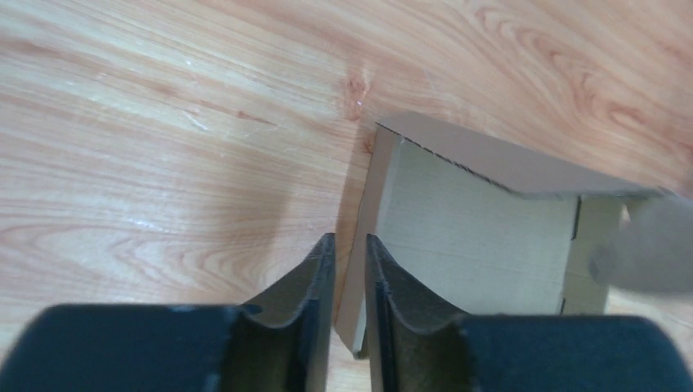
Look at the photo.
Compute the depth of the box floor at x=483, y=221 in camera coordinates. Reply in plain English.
That's 0.257 metres.
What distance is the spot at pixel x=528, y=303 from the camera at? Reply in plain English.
0.280 metres from the camera.
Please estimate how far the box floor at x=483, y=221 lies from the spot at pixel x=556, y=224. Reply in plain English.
Looks like 0.077 metres.
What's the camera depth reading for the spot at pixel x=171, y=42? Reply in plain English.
It's roughly 0.175 metres from the lens.
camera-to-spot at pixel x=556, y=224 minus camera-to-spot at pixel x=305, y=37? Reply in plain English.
by 0.087 metres
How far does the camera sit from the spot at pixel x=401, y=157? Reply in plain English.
Roughly 0.228 metres.
